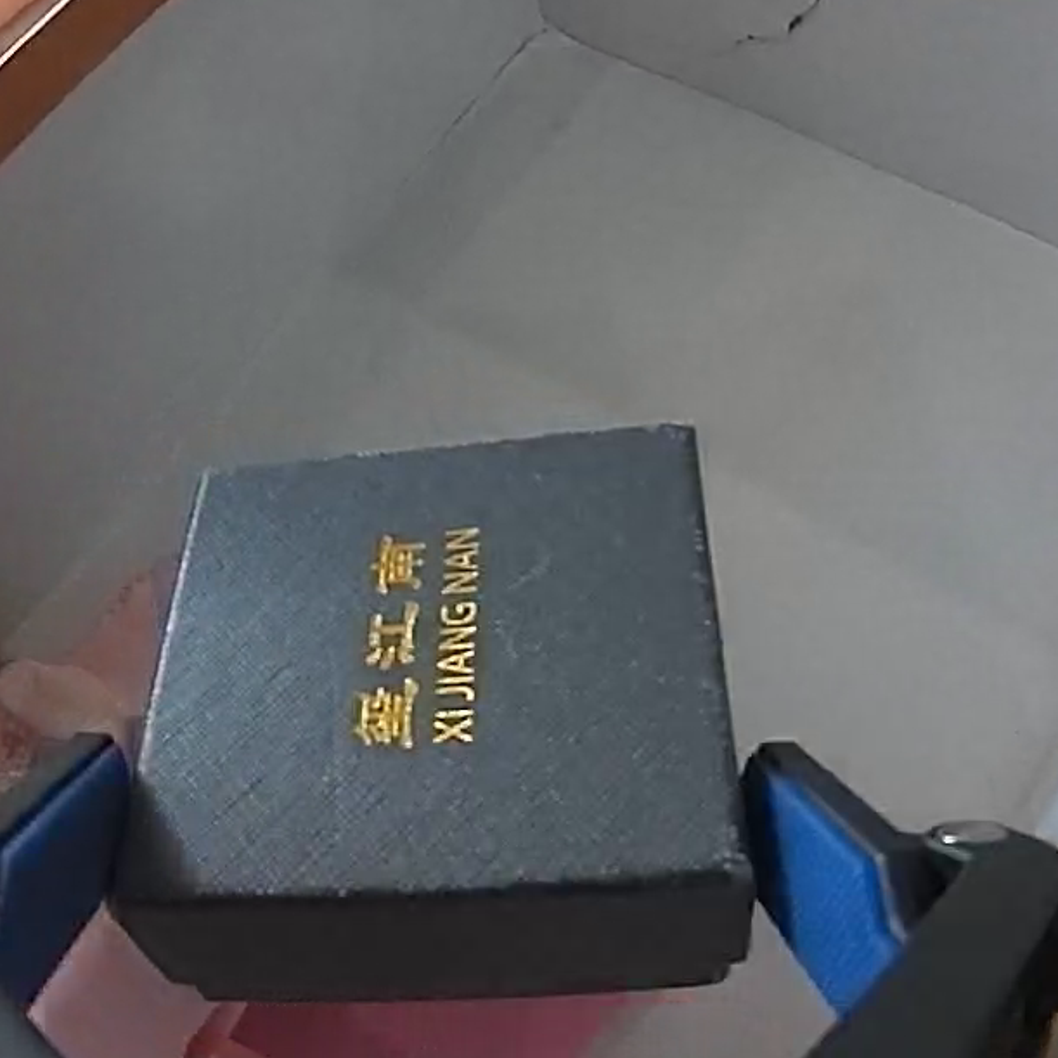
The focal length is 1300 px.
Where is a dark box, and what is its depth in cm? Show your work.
Position in the image: (437, 738)
Endpoints: (142, 750), (725, 702)
Span in the image = √((725 − 142)² + (750 − 702)²) = 585 px
Actual span ≈ 6.2 cm
Depth = focal length × actual span / span in the image = 1300 × 6.2 / 585 = 13.8 cm
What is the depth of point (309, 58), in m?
0.276
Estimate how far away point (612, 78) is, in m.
0.328
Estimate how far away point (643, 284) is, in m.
0.296
